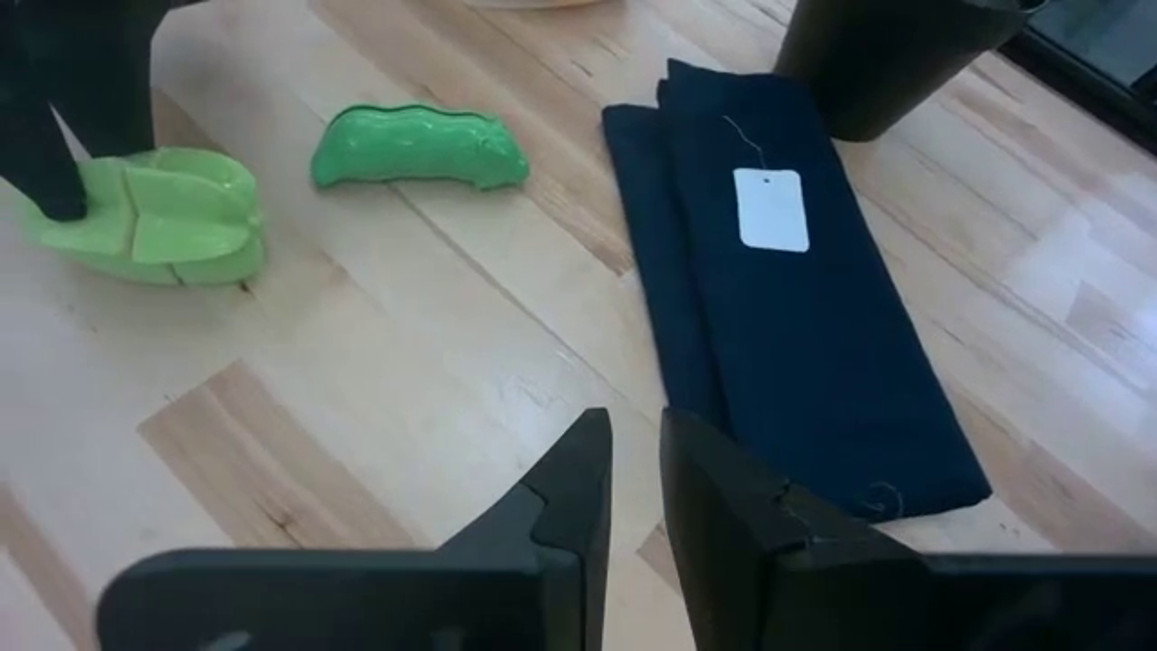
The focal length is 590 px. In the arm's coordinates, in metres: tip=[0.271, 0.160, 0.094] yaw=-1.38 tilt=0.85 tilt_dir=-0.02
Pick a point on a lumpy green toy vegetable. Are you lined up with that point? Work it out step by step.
Lumpy green toy vegetable: pixel (167, 232)
Spot straight below the gripper: (534, 524)
Offset right in the image ≈ -0.139 m
Offset up in the image ≈ 0.092 m
Image right, in the arm's axes = (cos(yaw), sin(yaw)) = (cos(-1.38), sin(-1.38)) = (0.190, -0.982)
Image up, in the arm's axes = (-sin(yaw), cos(yaw)) = (0.982, 0.190)
Move = offset right * image right + offset up * image up = -0.139 * (0.190, -0.982) + 0.092 * (0.982, 0.190) = (0.064, 0.154) m
New position = tip + move = (0.271, 0.160) + (0.064, 0.154) = (0.335, 0.314) m
Length of the move = sqrt(0.064^2 + 0.154^2) = 0.167 m
Lined up (within 0.02 m)? 0.167 >= 0.02, so no
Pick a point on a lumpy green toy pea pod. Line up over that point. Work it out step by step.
Lumpy green toy pea pod: pixel (416, 141)
Spot straight below the gripper: (534, 524)
Offset right in the image ≈ -0.060 m
Offset up in the image ≈ 0.152 m
Image right, in the arm's axes = (cos(yaw), sin(yaw)) = (cos(-1.38), sin(-1.38)) = (0.190, -0.982)
Image up, in the arm's axes = (-sin(yaw), cos(yaw)) = (0.982, 0.190)
Move = offset right * image right + offset up * image up = -0.060 * (0.190, -0.982) + 0.152 * (0.982, 0.190) = (0.138, 0.088) m
New position = tip + move = (0.271, 0.160) + (0.138, 0.088) = (0.409, 0.248) m
Length of the move = sqrt(0.138^2 + 0.088^2) = 0.164 m
Already lined up (within 0.02 m)? 0.164 >= 0.02, so no
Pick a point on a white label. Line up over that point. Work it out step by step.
White label: pixel (769, 188)
Spot straight below the gripper: (534, 524)
Offset right in the image ≈ 0.115 m
Offset up in the image ≈ 0.170 m
Image right, in the arm's axes = (cos(yaw), sin(yaw)) = (cos(-1.38), sin(-1.38)) = (0.190, -0.982)
Image up, in the arm's axes = (-sin(yaw), cos(yaw)) = (0.982, 0.190)
Move = offset right * image right + offset up * image up = 0.115 * (0.190, -0.982) + 0.170 * (0.982, 0.190) = (0.189, -0.081) m
New position = tip + move = (0.271, 0.160) + (0.189, -0.081) = (0.460, 0.079) m
Length of the move = sqrt(0.189^2 + (-0.081)^2) = 0.206 m
Already lined up (within 0.02 m)? 0.206 >= 0.02, so no
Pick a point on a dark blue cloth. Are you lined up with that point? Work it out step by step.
Dark blue cloth: pixel (792, 360)
Spot straight below the gripper: (534, 524)
Offset right in the image ≈ 0.110 m
Offset up in the image ≈ 0.072 m
Image right, in the arm's axes = (cos(yaw), sin(yaw)) = (cos(-1.38), sin(-1.38)) = (0.190, -0.982)
Image up, in the arm's axes = (-sin(yaw), cos(yaw)) = (0.982, 0.190)
Move = offset right * image right + offset up * image up = 0.110 * (0.190, -0.982) + 0.072 * (0.982, 0.190) = (0.092, -0.094) m
New position = tip + move = (0.271, 0.160) + (0.092, -0.094) = (0.363, 0.066) m
Length of the move = sqrt(0.092^2 + (-0.094)^2) = 0.132 m
Lined up (within 0.02 m)? 0.132 >= 0.02, so no
